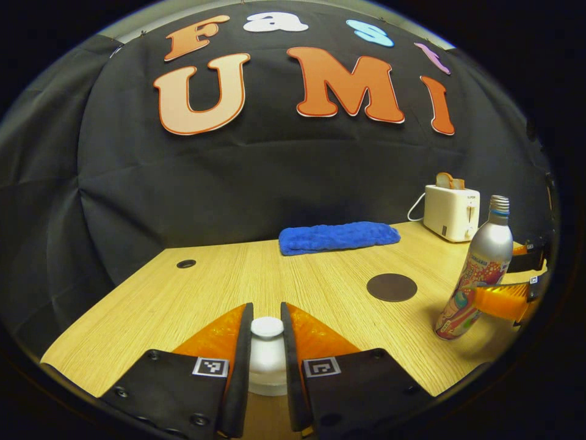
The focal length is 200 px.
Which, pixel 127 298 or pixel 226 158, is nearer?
pixel 127 298

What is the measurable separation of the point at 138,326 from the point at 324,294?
0.330 m

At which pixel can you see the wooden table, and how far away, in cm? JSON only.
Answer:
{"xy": [164, 305], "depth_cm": 27.2}

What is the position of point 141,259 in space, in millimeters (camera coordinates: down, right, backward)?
(161, -532, -526)

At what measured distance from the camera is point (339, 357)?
0.067m

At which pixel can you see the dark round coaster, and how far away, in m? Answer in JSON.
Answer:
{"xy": [391, 288], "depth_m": 0.303}

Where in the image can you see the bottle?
(475,275)

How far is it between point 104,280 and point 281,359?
0.756 m

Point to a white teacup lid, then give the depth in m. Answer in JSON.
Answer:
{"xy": [267, 342], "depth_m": 0.095}

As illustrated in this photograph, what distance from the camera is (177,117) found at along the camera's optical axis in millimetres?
430

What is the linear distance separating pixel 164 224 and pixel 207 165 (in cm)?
26.0

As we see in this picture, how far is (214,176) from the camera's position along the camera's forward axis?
1.686 ft

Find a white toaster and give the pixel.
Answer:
(451,212)

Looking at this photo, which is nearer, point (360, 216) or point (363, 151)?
point (363, 151)

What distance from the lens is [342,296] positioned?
0.309 metres

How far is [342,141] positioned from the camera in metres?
0.503

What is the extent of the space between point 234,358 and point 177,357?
0.028 m

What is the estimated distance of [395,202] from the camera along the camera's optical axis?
1.976ft

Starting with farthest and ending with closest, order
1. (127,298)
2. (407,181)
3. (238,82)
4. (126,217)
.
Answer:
(407,181) > (126,217) > (238,82) > (127,298)

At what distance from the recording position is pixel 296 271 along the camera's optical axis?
420 millimetres

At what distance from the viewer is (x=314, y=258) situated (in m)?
0.475

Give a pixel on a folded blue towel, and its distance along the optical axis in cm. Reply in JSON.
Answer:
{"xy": [338, 238], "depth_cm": 51.1}

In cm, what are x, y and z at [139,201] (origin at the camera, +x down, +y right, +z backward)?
(-7.1, -47.8, -47.3)
